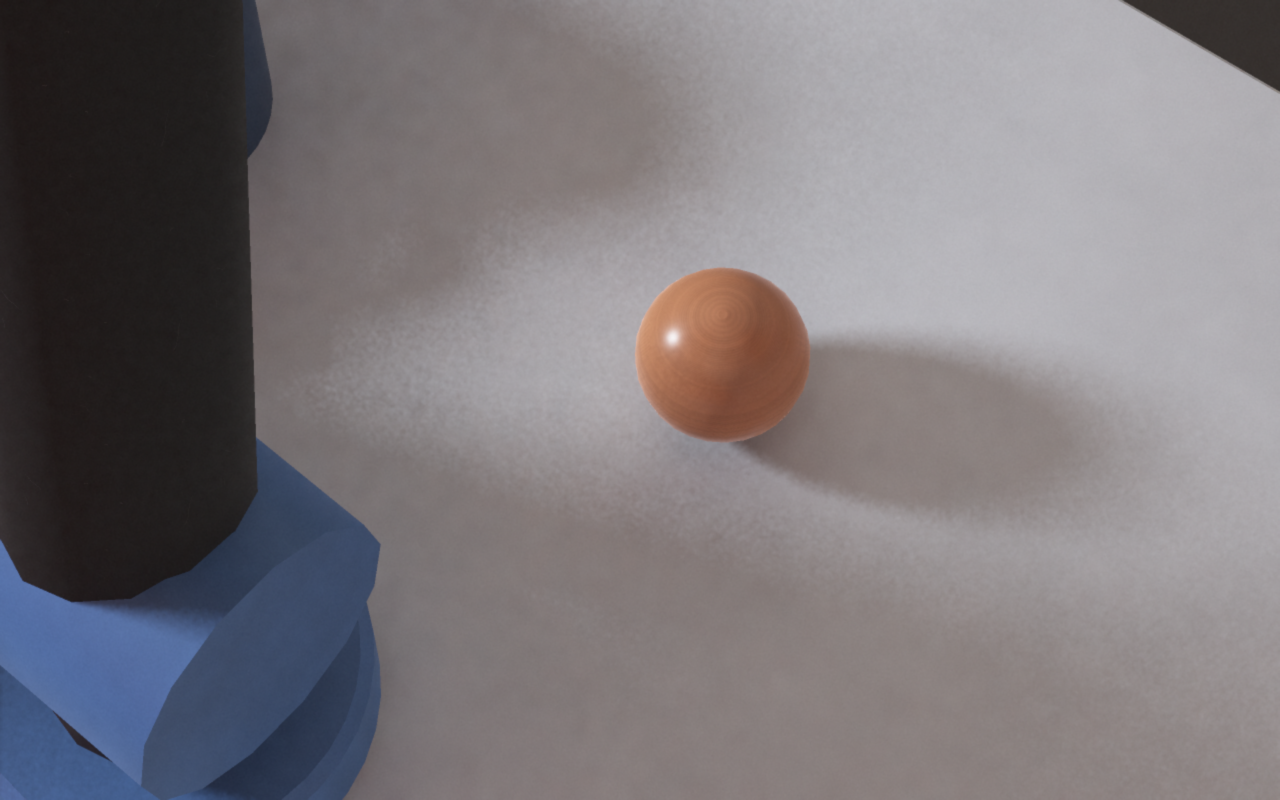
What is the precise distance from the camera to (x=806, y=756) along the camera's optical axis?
1.238 m

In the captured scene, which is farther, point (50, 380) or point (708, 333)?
point (708, 333)

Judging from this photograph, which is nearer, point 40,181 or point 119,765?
point 40,181

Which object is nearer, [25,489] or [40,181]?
[40,181]

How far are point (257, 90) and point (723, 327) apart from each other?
0.624ft

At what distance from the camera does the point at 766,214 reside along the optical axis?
4.345 feet

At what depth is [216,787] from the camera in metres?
1.199

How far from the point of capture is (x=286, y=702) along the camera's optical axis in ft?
3.830

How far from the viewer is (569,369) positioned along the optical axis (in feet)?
4.264

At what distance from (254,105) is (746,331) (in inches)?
7.74

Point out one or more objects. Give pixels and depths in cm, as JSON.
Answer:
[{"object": "ball", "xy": [722, 355], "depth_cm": 124.1}]

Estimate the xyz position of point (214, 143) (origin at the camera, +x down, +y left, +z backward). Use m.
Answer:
(-0.061, 0.102, -0.936)

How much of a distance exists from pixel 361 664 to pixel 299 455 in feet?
0.323

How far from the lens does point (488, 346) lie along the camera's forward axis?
51.34 inches

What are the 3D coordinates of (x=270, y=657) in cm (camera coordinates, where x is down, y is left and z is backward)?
(7.4, 10.7, -113.3)

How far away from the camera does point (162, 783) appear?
3.697ft

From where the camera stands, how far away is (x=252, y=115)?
1322 mm

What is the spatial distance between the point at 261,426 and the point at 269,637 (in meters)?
0.181
